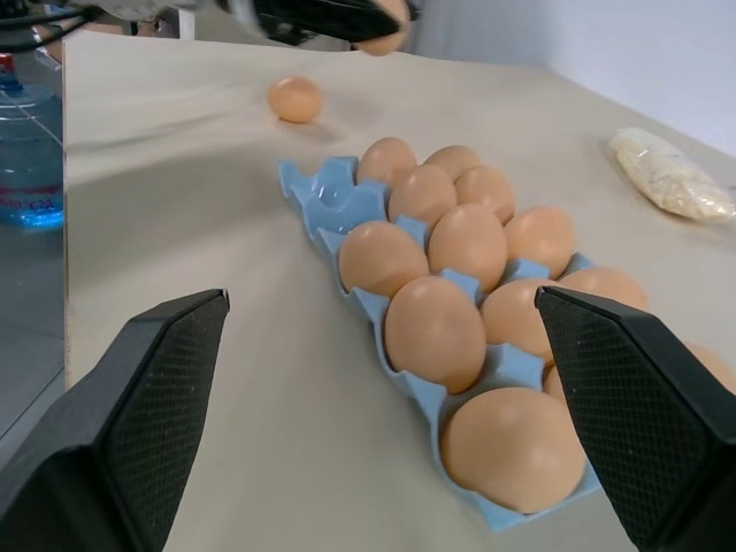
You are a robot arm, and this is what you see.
depth at the surface at (381, 349): 7.7 in
the surface at (377, 204) distance from lens: 10.9 in
viewer distance to the surface at (337, 142): 16.4 in
depth at the surface at (73, 276): 8.7 in
proximity winner the surface at (635, 301) vs the surface at (253, 146): The surface at (635, 301)
viewer distance to the surface at (251, 304): 9.0 in
the surface at (635, 301) to the surface at (377, 204) dist: 5.8 in
